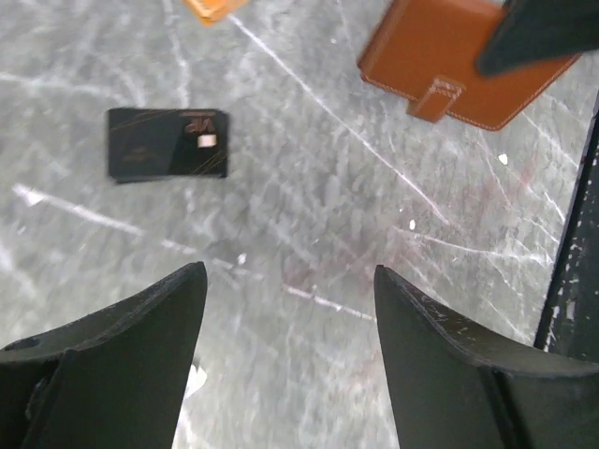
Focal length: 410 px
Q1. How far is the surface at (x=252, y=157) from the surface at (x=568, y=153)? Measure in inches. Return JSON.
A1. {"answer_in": 11.3}

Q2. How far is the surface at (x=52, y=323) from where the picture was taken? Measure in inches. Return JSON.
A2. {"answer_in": 11.5}

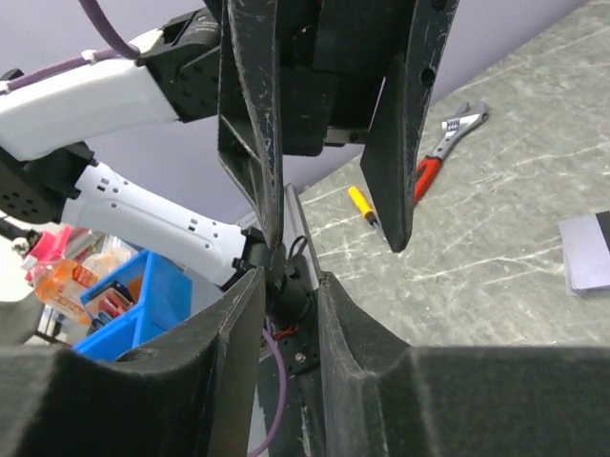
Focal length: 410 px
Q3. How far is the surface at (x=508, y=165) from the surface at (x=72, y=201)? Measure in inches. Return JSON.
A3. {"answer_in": 20.8}

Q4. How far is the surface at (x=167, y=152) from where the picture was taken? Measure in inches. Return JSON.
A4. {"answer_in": 28.7}

